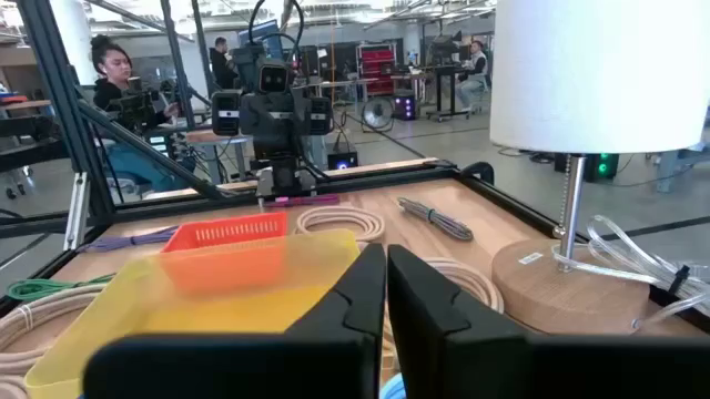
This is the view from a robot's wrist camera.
**Question:** Suppose a robot must pull the orange bin seen at 205,272, not push it, so it ends up further off-centre in the image. Which side of the orange bin seen at 205,272 should the gripper hold, left or right?
[A] right
[B] left
**Answer:** B

**Question:** Imagine wiping the image blank with a sideways stroke beginning at the left border. Does the white lamp seen at 602,71 vanish ahead of the centre point?
[A] no
[B] yes
**Answer:** A

**Question:** Would a gripper nudging the white lamp seen at 602,71 straight to the image's closest side edge push it left or right?
[A] left
[B] right
**Answer:** B

